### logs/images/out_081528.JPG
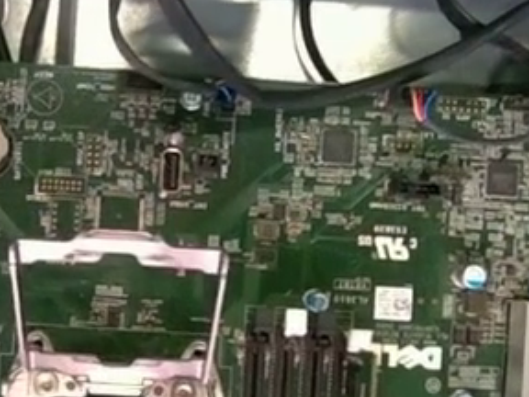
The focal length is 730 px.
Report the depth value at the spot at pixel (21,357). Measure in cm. Approximately 23.5 cm.
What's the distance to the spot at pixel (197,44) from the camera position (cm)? It's roughly 20.6 cm from the lens.
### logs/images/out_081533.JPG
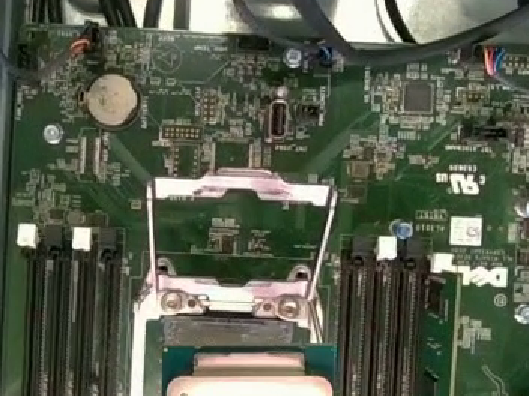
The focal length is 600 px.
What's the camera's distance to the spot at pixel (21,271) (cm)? That's 23.1 cm.
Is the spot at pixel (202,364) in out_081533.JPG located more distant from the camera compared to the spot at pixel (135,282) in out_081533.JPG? No
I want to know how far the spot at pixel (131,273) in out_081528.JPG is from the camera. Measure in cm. It's roughly 24.7 cm from the lens.
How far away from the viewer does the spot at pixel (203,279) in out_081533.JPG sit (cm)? I'd say 23.4 cm.
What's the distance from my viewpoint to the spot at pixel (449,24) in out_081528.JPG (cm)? Around 28.8 cm.
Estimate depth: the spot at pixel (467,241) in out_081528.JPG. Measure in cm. It's about 26.8 cm away.
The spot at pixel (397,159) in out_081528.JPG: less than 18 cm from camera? No
